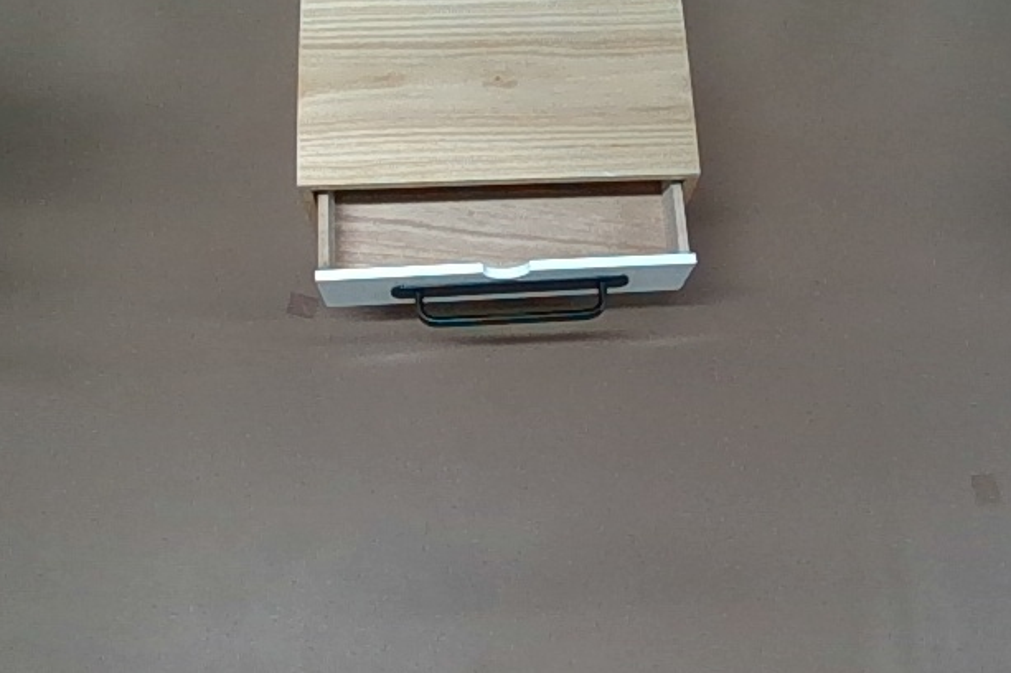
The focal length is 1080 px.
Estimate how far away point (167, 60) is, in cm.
120.7
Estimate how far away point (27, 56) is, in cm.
120.5
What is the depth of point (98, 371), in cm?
108.8
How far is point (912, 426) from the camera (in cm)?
106.8
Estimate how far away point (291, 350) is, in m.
1.10
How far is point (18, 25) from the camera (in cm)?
122.3
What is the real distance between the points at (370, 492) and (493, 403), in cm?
15.0
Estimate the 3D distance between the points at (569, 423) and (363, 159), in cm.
34.3
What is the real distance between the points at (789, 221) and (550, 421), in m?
0.34
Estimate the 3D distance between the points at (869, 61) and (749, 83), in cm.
13.9
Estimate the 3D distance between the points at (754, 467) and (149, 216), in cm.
67.5
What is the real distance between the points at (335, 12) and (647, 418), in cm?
49.4
